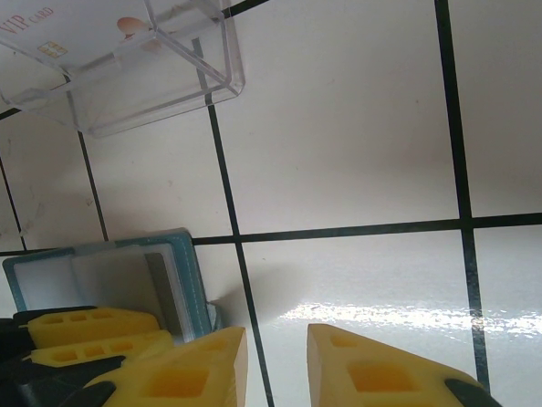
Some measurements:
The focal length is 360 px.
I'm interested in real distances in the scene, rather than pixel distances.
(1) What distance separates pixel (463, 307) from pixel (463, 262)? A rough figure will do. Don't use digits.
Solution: two centimetres
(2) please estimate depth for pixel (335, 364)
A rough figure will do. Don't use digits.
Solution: seven centimetres
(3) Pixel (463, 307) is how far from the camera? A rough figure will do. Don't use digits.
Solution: thirteen centimetres
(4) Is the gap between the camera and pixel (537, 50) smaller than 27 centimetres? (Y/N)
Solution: Y
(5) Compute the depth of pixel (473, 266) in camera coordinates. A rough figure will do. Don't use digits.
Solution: thirteen centimetres
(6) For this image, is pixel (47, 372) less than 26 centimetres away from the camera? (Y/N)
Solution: Y
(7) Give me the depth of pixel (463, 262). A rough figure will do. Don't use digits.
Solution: thirteen centimetres
